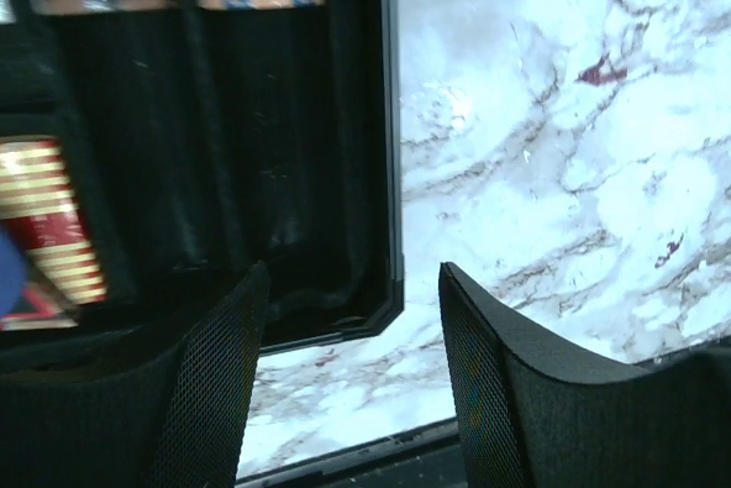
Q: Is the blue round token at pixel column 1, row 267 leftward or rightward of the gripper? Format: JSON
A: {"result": "left"}
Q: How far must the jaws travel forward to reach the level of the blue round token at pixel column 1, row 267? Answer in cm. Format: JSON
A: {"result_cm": 0.6}
